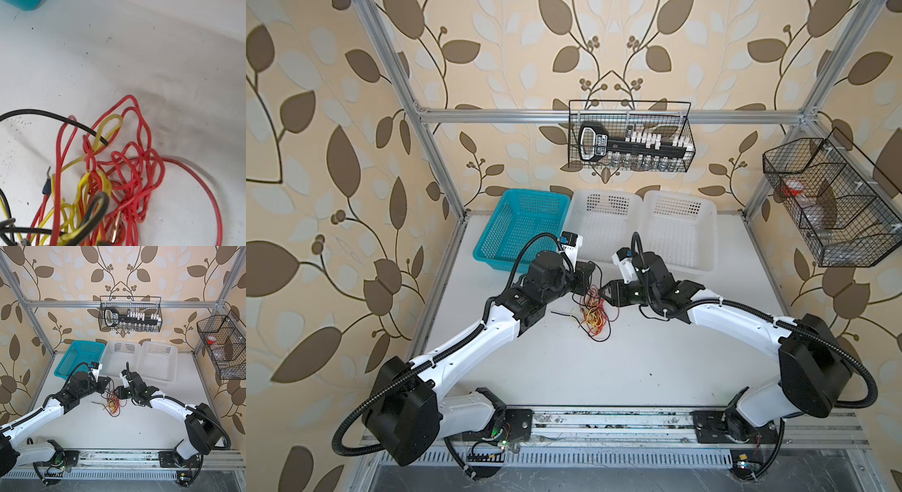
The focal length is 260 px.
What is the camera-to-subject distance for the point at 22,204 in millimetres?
255

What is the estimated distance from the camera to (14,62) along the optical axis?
11.52 inches

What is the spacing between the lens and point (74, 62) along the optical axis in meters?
0.270

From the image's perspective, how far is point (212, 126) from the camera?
0.228m

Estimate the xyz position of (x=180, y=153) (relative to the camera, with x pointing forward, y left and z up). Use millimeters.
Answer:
(230, -40, -22)

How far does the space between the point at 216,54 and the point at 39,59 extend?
168 millimetres

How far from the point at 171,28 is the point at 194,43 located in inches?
0.92

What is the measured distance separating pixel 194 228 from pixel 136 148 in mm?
66

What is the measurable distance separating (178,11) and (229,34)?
0.025m

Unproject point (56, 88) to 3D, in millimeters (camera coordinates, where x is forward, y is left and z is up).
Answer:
(270, 71, 35)

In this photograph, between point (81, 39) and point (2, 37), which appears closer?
point (81, 39)

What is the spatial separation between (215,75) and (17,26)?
0.221 m

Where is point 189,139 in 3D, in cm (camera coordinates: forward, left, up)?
(23.0, -4.6, -1.1)

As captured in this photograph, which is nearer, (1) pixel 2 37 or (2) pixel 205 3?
(2) pixel 205 3

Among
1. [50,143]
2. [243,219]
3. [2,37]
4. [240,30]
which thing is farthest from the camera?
[2,37]

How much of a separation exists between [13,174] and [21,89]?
0.090 meters

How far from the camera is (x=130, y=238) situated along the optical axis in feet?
0.724

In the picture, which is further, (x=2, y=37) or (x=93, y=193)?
(x=2, y=37)

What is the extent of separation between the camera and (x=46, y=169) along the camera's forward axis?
0.255 metres

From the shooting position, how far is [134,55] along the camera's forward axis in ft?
0.835

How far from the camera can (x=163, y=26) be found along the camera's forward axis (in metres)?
0.253

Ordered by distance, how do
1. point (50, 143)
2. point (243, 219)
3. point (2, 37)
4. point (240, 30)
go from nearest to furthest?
point (240, 30), point (243, 219), point (50, 143), point (2, 37)

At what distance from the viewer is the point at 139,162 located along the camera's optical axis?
0.757 ft
